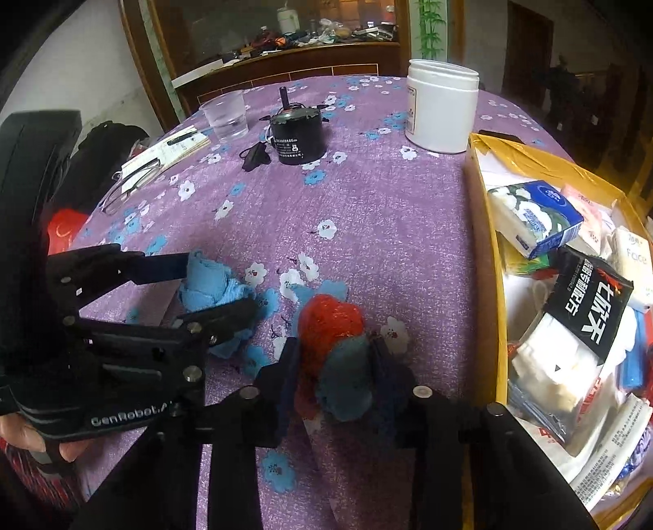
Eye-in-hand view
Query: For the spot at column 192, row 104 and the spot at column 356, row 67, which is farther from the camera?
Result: The spot at column 192, row 104.
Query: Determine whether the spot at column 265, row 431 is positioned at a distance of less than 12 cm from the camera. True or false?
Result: True.
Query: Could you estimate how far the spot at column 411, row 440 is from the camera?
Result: Roughly 6.5 cm.
